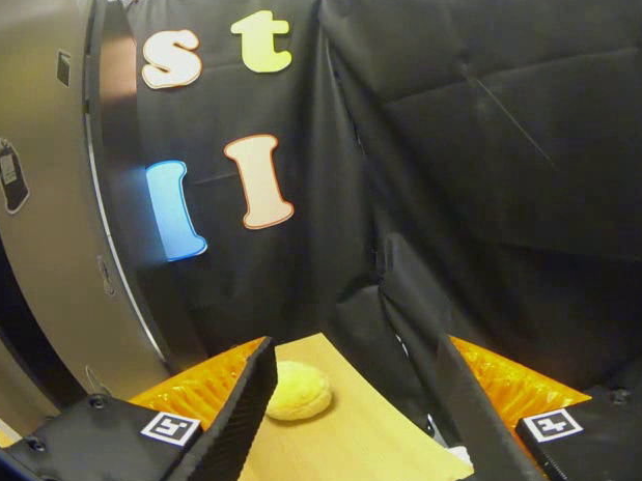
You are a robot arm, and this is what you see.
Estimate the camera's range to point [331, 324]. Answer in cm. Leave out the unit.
112.0
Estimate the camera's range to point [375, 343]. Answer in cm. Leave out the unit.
109.1
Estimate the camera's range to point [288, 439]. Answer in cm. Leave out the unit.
56.8
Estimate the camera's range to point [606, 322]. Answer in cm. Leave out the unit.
43.1
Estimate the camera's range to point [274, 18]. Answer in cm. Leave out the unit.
86.0
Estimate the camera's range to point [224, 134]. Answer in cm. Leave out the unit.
87.4
